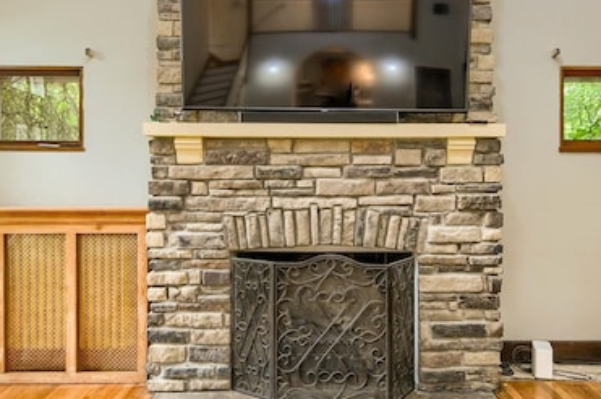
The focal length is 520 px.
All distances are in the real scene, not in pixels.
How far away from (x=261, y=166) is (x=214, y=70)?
1.87 feet

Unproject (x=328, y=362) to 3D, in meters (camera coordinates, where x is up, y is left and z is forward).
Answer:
(-0.84, -0.15, 2.69)

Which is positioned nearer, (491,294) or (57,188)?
(491,294)

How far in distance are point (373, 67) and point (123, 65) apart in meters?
1.59

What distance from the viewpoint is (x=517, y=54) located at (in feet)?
10.2

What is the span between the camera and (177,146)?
2.86m

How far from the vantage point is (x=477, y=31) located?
2839mm

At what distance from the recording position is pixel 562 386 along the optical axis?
282 centimetres

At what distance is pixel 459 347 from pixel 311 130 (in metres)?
1.43

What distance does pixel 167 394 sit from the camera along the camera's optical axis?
285 centimetres

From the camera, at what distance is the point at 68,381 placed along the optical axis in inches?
120

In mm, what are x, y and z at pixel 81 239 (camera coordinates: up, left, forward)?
(-222, 1229, 3043)

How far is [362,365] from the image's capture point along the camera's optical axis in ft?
8.77

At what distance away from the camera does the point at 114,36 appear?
129 inches

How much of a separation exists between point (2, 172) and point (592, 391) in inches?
146

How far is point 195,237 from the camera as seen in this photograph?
290 centimetres

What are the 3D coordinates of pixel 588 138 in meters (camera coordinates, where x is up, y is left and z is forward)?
(0.39, -1.85, 3.17)

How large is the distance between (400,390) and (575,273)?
138 centimetres

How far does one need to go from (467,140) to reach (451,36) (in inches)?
22.2

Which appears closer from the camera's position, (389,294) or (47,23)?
(389,294)
